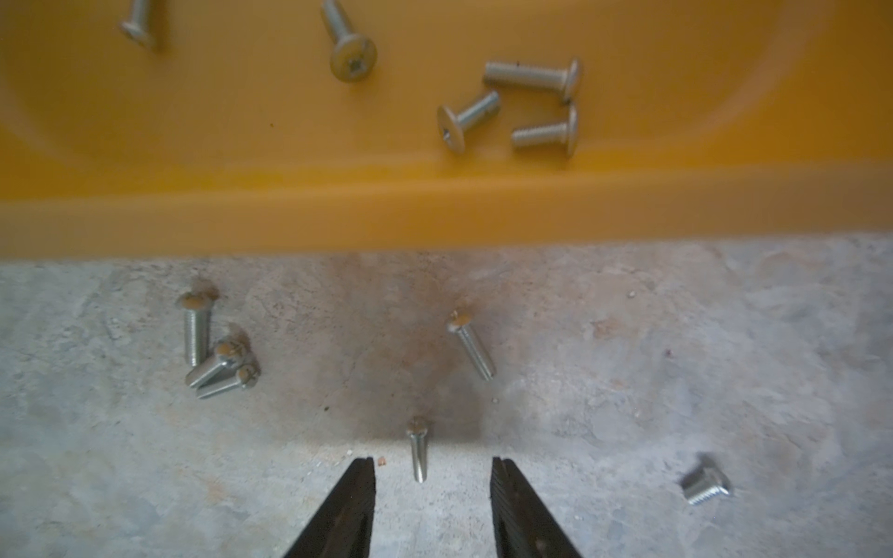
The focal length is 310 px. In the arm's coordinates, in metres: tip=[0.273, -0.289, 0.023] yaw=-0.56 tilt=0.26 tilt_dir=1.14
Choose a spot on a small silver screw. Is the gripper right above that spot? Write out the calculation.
Small silver screw: pixel (454, 124)
Where the gripper would land: (438, 437)
Offset right in the picture ≈ 0.005 m
Offset up in the picture ≈ 0.090 m
Picture right, in the arm's axes = (cos(yaw), sin(yaw)) = (cos(-0.56), sin(-0.56)) = (0.847, -0.531)
Picture up, in the arm's axes = (-sin(yaw), cos(yaw)) = (0.531, 0.847)
Move = offset right × picture right + offset up × picture up = 0.005 × (0.847, -0.531) + 0.090 × (0.531, 0.847) = (0.052, 0.074) m
Target = tip + move = (0.273, -0.289) + (0.052, 0.074) = (0.325, -0.215) m
Length of the move = √(0.052² + 0.074²) = 0.090 m
Lined up (within 0.02 m)? 0.090 ≥ 0.02, so no
